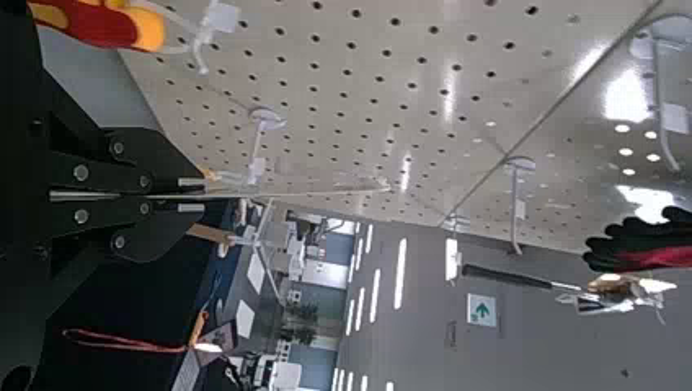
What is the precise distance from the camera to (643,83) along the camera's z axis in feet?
0.894

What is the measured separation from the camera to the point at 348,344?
3.951 meters

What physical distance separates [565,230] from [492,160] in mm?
233

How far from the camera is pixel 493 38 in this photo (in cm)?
25.7

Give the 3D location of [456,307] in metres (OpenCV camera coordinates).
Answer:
(0.912, 0.912, 2.989)

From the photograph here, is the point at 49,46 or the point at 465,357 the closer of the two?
the point at 49,46

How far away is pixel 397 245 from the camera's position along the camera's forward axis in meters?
3.899

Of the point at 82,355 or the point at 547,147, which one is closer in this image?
the point at 547,147

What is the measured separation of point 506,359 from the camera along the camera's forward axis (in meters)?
2.282

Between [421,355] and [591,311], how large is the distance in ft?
9.125

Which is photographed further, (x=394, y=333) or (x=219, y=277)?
(x=394, y=333)

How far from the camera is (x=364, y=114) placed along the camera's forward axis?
355 millimetres

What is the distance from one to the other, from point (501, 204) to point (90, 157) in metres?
0.475

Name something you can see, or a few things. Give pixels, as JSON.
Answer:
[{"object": "card", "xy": [245, 196]}]

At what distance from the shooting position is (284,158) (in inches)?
17.94

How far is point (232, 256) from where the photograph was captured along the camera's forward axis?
6.655 ft

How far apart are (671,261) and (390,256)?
11.735 ft

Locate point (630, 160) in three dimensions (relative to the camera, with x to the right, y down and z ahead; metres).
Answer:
(0.289, -0.040, 0.359)
